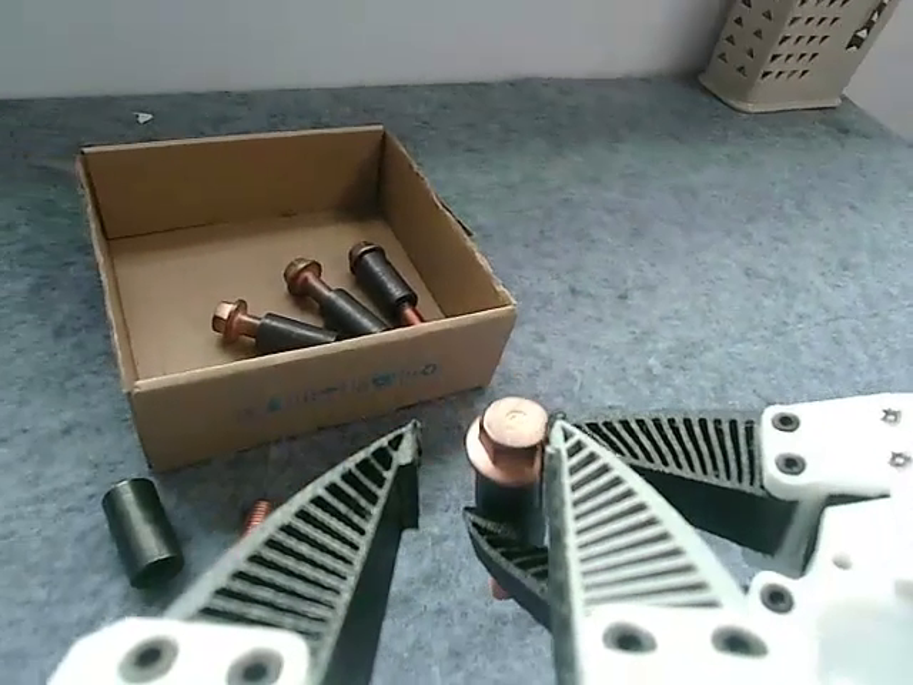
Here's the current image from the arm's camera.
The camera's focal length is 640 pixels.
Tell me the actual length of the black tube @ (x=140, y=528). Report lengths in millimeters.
Around 38 mm
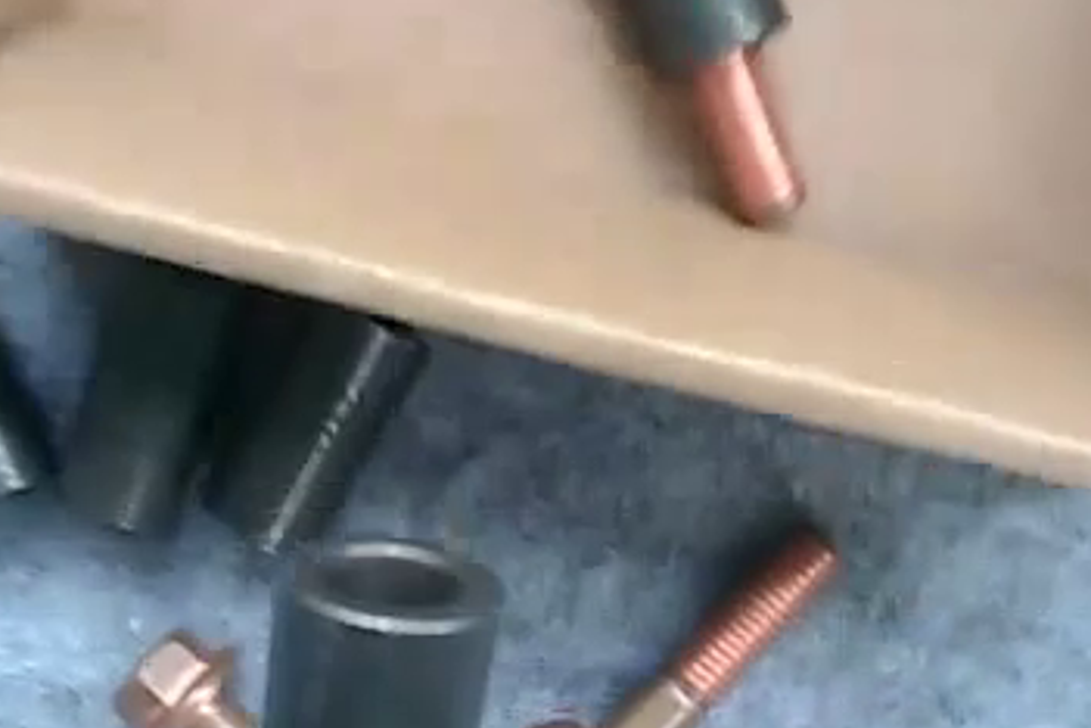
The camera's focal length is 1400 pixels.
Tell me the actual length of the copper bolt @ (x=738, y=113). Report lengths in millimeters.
Around 21 mm
